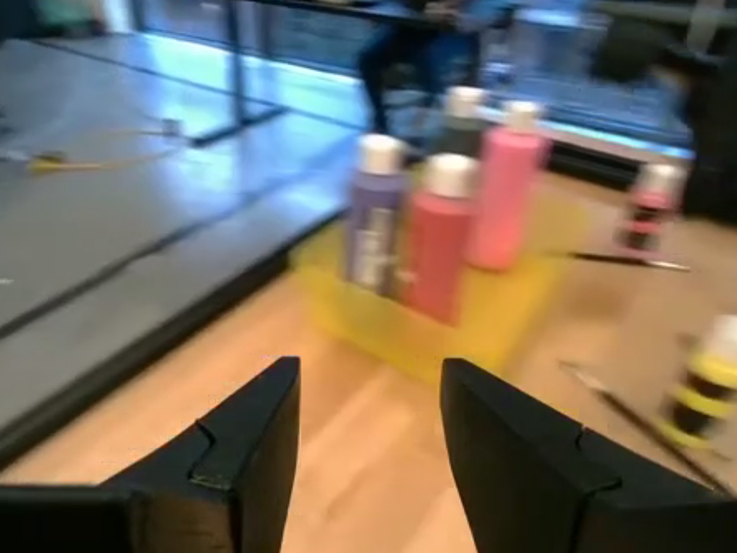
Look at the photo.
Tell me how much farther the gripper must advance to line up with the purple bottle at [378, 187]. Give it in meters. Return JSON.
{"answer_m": 0.305}
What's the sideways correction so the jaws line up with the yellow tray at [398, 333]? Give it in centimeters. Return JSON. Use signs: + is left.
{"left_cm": -5.0}
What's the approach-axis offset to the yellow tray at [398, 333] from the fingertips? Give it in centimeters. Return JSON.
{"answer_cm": 28.2}
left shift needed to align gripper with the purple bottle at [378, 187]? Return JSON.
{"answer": false}
